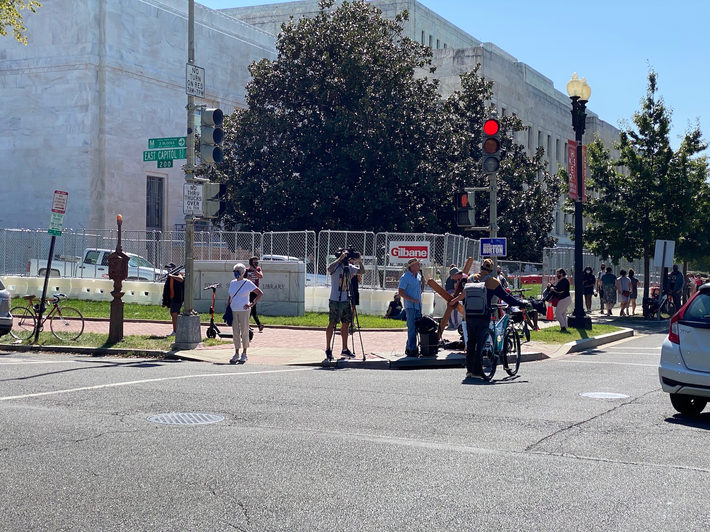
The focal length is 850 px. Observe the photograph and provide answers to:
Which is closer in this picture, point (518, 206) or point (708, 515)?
point (708, 515)

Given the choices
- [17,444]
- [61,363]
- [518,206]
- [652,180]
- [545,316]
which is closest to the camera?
[17,444]

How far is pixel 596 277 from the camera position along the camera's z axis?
123 ft

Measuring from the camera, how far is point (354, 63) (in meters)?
36.3

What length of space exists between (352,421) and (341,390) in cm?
247

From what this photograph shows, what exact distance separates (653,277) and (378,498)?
44222 mm

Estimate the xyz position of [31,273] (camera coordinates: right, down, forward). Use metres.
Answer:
(-12.59, 0.29, 32.94)

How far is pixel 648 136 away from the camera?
35.1 m

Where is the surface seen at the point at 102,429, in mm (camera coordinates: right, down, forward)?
(-2454, 1587, 8227)

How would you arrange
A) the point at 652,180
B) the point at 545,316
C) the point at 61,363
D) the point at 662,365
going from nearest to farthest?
the point at 662,365, the point at 61,363, the point at 545,316, the point at 652,180

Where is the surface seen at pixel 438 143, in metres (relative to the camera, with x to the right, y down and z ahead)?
(3.82, -5.62, 38.97)

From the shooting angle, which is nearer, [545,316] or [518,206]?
[545,316]

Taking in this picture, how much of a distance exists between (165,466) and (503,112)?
203 feet

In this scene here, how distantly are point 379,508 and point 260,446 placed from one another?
2162mm

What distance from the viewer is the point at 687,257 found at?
135ft

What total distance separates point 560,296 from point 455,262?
17.5ft

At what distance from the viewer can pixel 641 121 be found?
34.9 metres

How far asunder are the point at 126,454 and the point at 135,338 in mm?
11352

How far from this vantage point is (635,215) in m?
34.2

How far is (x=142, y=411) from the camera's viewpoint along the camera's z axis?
9320 millimetres

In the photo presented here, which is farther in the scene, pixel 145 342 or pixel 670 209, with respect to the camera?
pixel 670 209

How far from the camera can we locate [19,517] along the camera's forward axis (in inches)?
212

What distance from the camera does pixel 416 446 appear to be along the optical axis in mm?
7559
